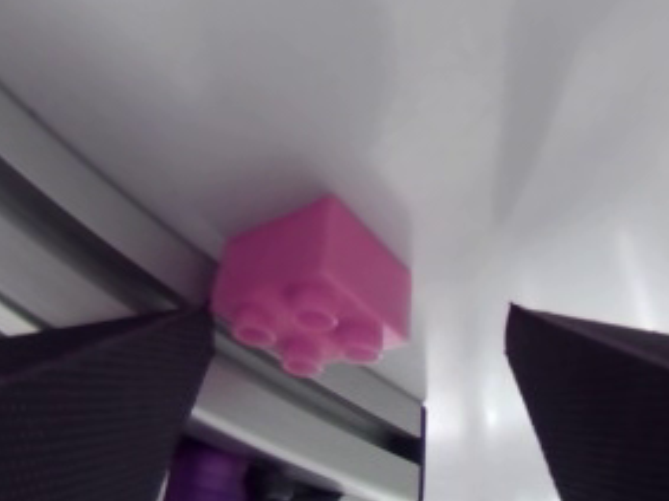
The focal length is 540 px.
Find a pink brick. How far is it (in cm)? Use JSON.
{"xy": [313, 284], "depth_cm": 9.8}
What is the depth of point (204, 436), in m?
0.113
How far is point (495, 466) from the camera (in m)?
0.244
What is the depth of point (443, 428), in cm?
20.2
